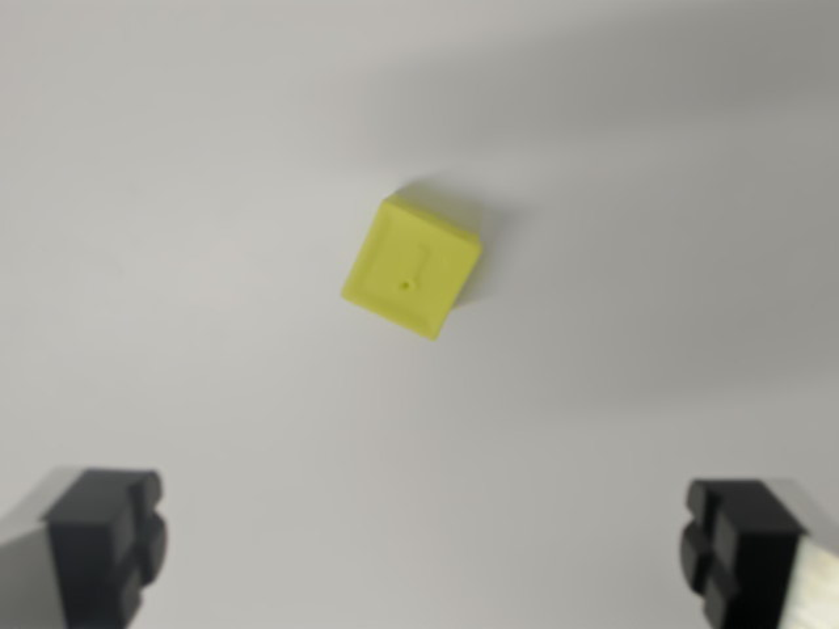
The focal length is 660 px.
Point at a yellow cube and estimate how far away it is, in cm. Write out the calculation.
Position in the image: (414, 262)
Endpoints: (364, 244), (459, 290)
Span in the image = sqrt((459 - 364)**2 + (290 - 244)**2) = 106 px
Physical span ~ 5.2 cm
Depth = focal length * physical span / span in the image = 660 * 5.2 / 106 = 32.4 cm
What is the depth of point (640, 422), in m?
0.397
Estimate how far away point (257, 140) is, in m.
0.362
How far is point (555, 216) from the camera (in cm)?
36.8
